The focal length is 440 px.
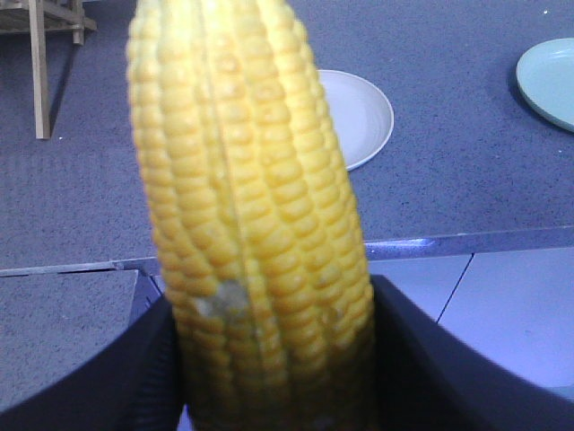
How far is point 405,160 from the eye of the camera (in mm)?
586

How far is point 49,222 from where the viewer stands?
56.0cm

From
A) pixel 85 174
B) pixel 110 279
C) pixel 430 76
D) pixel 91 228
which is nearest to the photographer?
pixel 110 279

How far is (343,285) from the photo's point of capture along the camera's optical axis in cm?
9.4

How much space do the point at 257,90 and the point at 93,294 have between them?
18.49 inches

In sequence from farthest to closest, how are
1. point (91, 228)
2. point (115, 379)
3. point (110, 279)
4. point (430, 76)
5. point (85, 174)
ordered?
point (430, 76)
point (85, 174)
point (91, 228)
point (110, 279)
point (115, 379)

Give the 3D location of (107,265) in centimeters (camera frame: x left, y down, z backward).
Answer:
(19.3, 8.1, -51.8)

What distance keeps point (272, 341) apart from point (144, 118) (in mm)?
51

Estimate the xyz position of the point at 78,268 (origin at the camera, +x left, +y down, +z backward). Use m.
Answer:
(0.226, 0.085, -0.520)

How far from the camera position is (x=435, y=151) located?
0.59 meters

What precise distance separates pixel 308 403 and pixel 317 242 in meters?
0.04

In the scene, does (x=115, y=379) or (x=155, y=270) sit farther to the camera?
(x=155, y=270)

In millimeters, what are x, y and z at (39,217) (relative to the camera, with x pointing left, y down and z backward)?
(295, 29, -565)

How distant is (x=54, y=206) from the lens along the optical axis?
574 millimetres

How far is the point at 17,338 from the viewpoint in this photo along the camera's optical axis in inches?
18.35

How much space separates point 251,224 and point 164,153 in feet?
0.07

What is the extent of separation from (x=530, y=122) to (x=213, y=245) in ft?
2.11

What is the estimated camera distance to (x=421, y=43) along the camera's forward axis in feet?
2.41

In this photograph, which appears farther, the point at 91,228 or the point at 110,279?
the point at 91,228

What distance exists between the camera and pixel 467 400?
6.6 cm

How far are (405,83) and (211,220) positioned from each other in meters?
0.65

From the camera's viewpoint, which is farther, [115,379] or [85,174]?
[85,174]

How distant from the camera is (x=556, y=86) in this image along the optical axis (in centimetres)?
63.7
